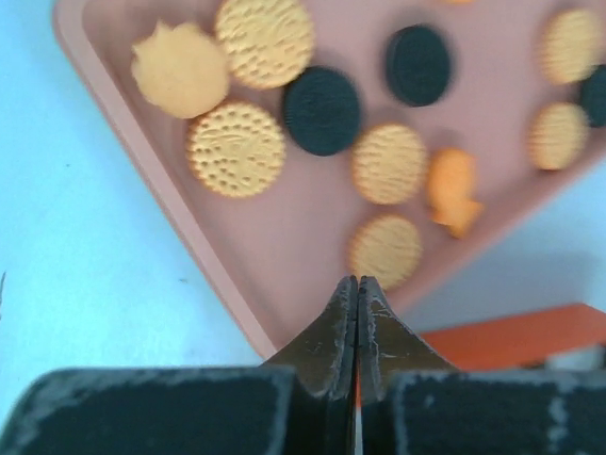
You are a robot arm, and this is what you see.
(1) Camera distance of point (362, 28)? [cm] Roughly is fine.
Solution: I'd say 25cm.
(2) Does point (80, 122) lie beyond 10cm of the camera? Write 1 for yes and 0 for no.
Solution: 1
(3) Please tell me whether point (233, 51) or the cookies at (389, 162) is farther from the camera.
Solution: The cookies at (389, 162).
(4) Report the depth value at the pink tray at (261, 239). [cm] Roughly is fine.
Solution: Roughly 26cm.
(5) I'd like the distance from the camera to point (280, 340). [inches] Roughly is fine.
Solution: 11in, roughly.
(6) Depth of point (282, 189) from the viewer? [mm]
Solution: About 255mm from the camera.
